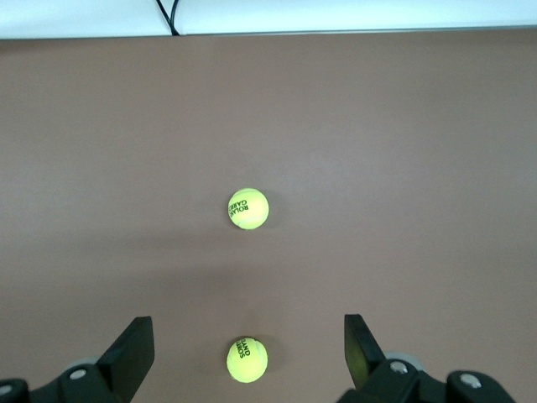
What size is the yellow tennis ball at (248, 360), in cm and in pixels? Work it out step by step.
True size ≈ 6.5 cm
Edges: (226, 360), (267, 360)
Size in the image = 267 - 226 = 41 px
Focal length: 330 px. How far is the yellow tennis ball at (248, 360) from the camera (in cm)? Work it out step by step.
Depth = focal length · true size / size in the image = 330 · 6.5 / 41 = 52.3 cm
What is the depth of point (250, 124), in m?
0.574
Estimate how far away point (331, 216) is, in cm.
57.5
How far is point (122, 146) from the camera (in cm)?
57.0
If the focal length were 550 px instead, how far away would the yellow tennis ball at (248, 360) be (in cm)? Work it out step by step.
Depth = focal length · true size / size in the image = 550 · 6.5 / 41 = 87.2 cm
